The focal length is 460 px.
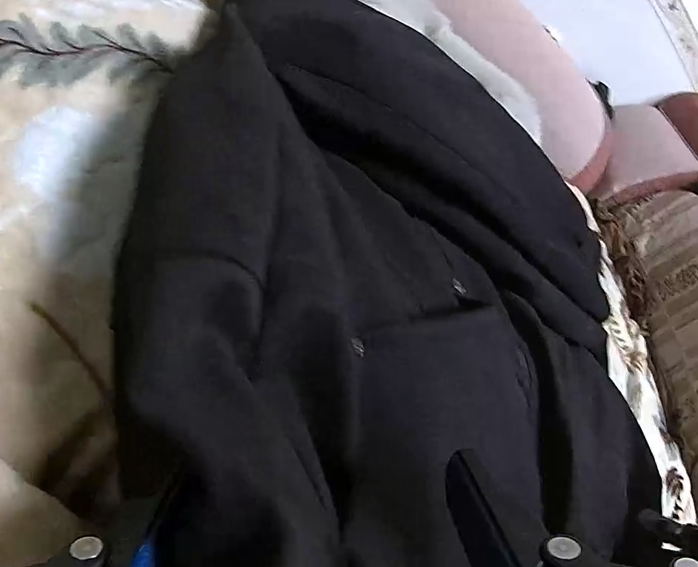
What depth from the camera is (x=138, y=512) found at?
0.077m

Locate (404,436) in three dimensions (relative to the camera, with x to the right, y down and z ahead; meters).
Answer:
(0.019, 0.049, 0.142)

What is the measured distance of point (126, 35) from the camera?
7.99 inches

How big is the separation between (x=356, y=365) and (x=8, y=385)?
11.0cm

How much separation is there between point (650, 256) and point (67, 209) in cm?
105.8

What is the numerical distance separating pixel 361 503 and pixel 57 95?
0.199 m

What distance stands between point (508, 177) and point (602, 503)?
0.842ft

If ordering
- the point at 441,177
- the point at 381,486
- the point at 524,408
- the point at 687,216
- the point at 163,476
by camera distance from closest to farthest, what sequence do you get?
the point at 163,476 → the point at 381,486 → the point at 524,408 → the point at 441,177 → the point at 687,216

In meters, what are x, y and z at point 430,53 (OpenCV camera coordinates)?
(0.059, -0.166, 0.294)

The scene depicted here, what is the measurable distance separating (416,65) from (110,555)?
307 millimetres

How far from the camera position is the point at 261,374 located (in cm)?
12.1

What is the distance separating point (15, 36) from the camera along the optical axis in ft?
0.505

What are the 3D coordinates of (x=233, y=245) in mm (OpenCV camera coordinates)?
(-33, -11, 126)

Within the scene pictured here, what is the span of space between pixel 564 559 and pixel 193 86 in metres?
0.185

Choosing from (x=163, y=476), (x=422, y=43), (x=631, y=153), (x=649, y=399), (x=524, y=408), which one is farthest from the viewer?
(x=631, y=153)

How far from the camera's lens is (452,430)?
15.6cm

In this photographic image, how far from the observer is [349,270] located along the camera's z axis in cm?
16.7

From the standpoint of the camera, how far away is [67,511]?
0.336ft

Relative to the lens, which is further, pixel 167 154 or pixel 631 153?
pixel 631 153

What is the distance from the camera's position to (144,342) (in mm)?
100

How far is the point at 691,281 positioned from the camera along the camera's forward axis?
0.769m

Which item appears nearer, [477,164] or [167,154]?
[167,154]
